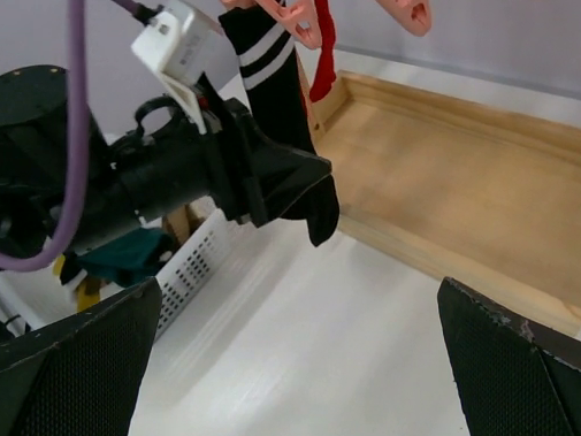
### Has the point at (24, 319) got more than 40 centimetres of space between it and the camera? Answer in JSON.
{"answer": true}

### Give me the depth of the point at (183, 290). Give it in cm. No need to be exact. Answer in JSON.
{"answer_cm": 58}

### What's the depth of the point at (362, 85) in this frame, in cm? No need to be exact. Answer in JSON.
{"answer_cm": 71}

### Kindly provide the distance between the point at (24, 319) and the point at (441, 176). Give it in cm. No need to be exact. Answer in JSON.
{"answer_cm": 62}

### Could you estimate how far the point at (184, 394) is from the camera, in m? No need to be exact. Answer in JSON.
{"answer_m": 0.53}

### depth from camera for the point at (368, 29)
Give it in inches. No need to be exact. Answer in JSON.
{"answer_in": 32}

